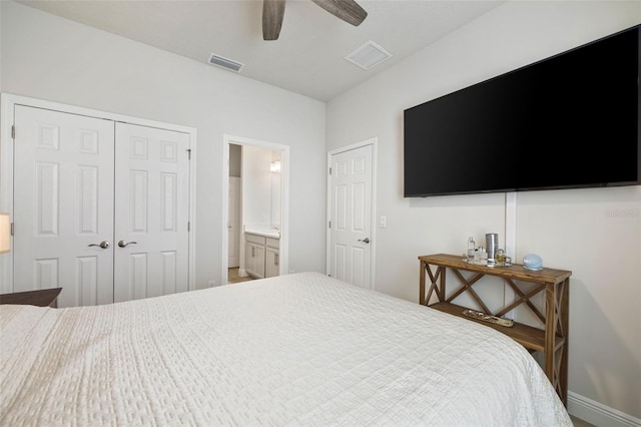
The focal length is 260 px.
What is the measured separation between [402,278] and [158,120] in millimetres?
3032

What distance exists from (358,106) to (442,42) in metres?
1.16

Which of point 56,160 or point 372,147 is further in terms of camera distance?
point 372,147

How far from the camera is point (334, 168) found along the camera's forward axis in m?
3.79

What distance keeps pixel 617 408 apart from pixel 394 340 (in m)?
1.67

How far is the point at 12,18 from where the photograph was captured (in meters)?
2.07

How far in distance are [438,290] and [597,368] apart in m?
1.04

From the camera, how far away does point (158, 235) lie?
2678mm

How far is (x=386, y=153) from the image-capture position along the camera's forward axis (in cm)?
302

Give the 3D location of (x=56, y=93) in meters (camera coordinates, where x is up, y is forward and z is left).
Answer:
(1.03, 2.24, 2.26)

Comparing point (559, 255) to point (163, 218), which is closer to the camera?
point (559, 255)

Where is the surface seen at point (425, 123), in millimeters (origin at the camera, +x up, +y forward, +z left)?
(851, 2479, -994)

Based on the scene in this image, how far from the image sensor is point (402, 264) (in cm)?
283

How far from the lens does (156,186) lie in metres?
2.66

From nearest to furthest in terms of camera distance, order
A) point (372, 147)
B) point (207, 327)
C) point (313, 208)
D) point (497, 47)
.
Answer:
point (207, 327) < point (497, 47) < point (372, 147) < point (313, 208)

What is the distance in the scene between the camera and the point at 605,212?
1587 mm

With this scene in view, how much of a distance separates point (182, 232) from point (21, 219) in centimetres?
118

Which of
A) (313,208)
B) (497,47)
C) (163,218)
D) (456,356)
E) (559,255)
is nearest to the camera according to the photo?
(456,356)

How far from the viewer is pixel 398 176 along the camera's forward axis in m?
2.89

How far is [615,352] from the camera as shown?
1558 mm

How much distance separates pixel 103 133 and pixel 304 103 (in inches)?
93.5

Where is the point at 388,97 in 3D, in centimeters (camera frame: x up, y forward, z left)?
(132, 298, -77)

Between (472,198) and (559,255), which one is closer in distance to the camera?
(559,255)
